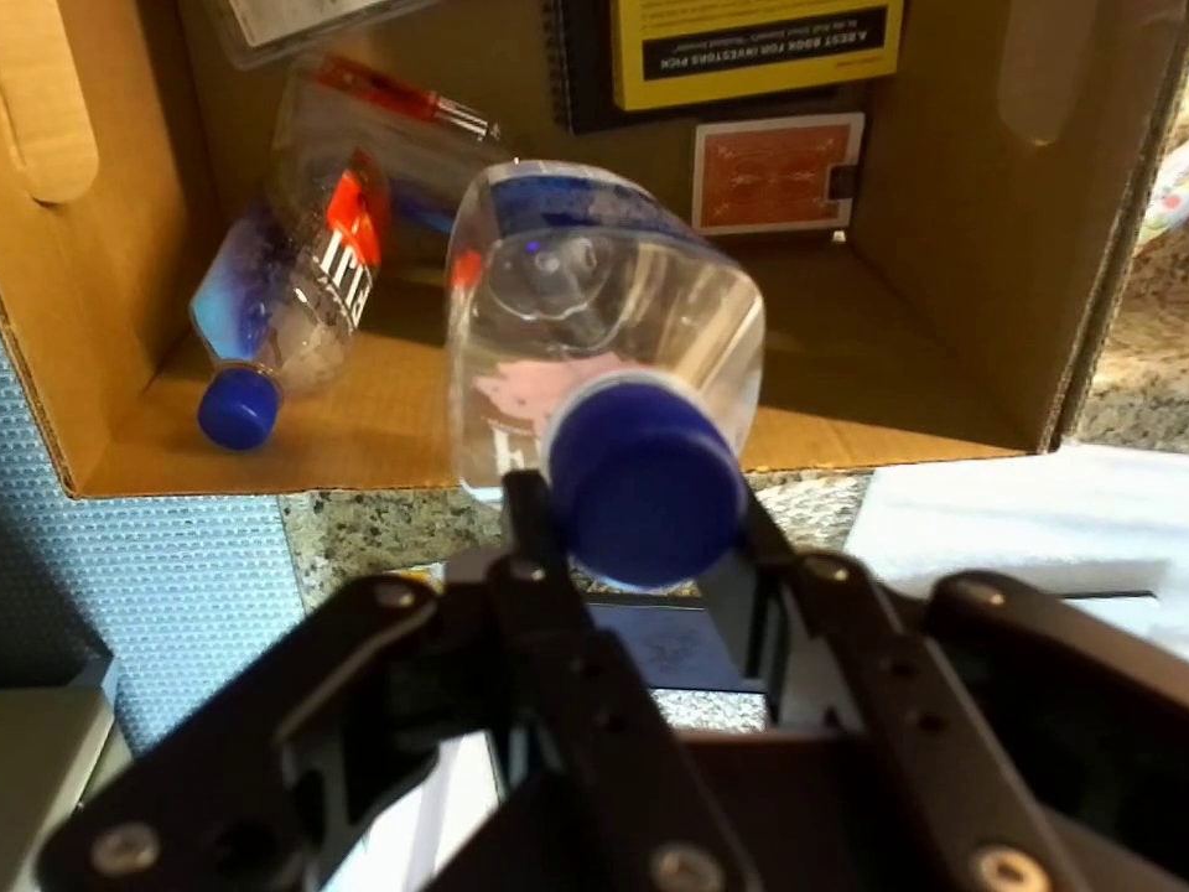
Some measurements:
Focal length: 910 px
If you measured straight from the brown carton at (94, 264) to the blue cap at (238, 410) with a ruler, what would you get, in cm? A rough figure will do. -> 10 centimetres
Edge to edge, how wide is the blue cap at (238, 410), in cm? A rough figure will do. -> 3 centimetres
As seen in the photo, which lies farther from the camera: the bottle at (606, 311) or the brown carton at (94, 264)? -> the brown carton
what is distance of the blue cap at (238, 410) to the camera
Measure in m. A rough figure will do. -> 0.37 metres
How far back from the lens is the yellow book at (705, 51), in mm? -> 466 millimetres
